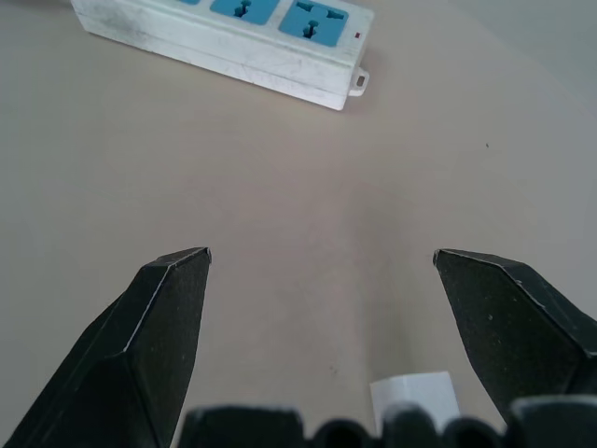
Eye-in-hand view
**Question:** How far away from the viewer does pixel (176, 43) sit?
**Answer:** 219 mm

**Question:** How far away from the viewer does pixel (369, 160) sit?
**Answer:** 220 mm

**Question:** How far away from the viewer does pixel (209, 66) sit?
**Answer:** 227 mm

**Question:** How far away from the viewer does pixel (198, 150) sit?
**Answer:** 208 mm

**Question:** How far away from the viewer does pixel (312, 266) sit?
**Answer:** 184 mm

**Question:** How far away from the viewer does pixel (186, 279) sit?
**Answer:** 84 mm

